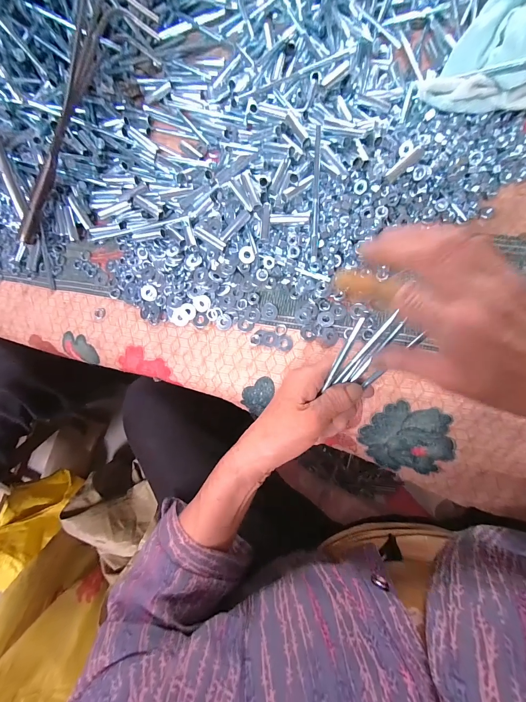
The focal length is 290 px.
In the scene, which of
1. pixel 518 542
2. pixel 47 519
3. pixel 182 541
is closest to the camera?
pixel 182 541

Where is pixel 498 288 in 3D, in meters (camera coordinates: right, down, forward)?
(0.141, -0.038, 0.175)

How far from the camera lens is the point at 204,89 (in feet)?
1.32

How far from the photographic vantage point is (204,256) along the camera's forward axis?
1.142 ft

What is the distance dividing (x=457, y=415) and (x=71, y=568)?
78.4cm

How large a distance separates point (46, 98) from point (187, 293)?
325 millimetres

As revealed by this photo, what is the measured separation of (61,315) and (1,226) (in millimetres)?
183

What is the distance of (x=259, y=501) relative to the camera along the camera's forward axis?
0.41m

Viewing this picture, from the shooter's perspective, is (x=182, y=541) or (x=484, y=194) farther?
(x=484, y=194)

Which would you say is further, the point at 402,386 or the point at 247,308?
the point at 247,308

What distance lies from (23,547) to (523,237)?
114.4cm

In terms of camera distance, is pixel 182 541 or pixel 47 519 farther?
pixel 47 519

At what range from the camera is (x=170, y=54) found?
41.1cm

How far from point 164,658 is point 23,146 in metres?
0.58

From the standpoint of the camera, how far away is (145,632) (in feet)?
0.77

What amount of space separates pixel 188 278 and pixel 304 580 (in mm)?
331

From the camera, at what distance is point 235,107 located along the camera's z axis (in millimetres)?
374

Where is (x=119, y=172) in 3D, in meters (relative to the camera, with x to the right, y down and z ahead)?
(-0.190, -0.236, 0.386)

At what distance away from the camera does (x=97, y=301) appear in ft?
1.21

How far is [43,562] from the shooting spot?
0.57 meters

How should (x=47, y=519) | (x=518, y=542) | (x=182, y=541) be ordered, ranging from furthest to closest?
(x=47, y=519), (x=518, y=542), (x=182, y=541)

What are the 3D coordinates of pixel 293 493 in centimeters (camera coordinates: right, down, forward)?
(4.5, 20.8, 42.7)

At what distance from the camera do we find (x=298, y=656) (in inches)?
8.04
